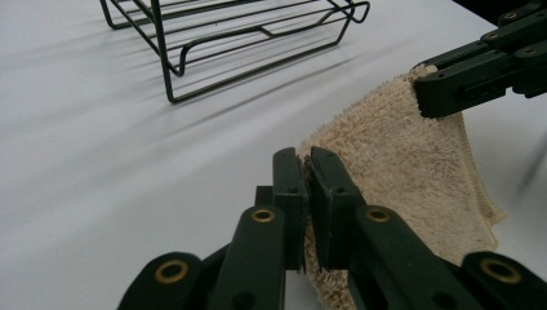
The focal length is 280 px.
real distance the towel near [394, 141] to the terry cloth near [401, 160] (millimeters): 11
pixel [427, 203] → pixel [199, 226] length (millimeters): 125
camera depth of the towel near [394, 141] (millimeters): 143
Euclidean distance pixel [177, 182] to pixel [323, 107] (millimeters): 135
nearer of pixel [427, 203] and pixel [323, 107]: pixel [427, 203]
